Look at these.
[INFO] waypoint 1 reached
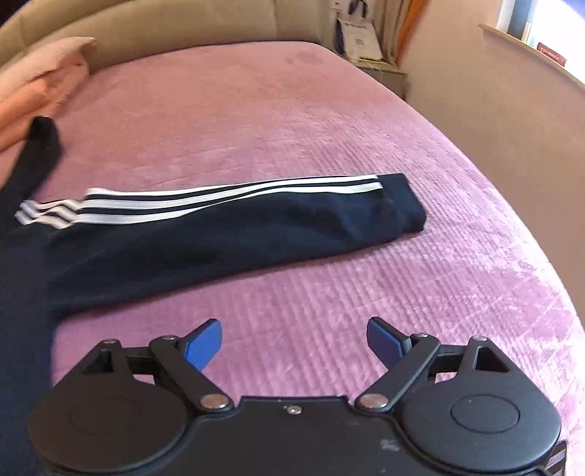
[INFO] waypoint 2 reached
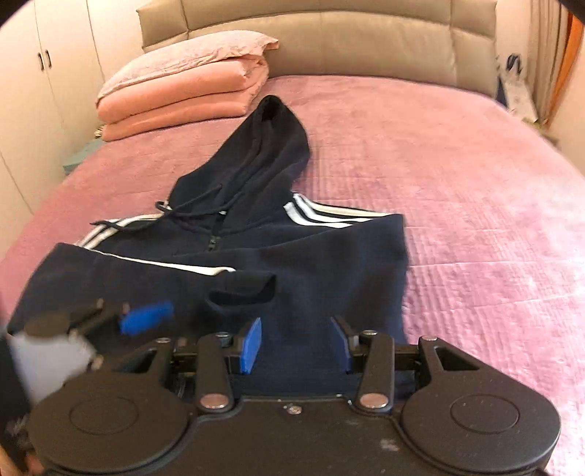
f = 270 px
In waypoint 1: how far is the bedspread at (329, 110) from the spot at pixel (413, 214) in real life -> 35.5 centimetres
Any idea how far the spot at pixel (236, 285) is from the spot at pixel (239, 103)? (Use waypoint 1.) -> 46.0 centimetres
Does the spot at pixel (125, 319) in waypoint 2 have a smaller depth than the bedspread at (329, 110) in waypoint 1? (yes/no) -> yes
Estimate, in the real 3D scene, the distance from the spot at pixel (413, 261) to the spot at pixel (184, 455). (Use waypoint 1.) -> 33.1 centimetres
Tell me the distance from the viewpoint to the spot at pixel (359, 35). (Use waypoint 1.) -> 121.1 centimetres
